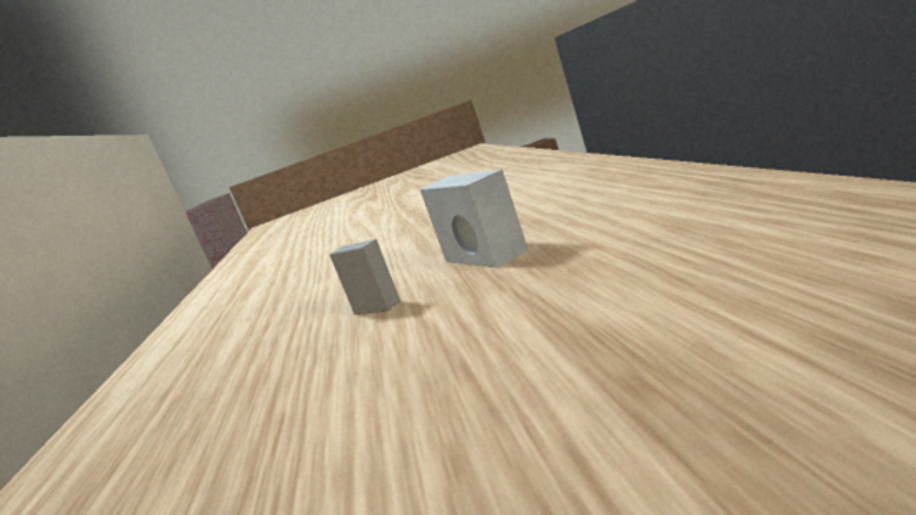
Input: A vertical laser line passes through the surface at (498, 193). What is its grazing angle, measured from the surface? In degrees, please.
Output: 0
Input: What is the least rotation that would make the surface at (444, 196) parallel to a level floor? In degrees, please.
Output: 90
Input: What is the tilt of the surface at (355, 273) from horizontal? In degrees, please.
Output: 90
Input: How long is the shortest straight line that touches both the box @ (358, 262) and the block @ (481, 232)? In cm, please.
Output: 7
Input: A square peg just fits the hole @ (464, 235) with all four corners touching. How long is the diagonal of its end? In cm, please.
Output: 4
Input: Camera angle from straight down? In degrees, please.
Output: 75
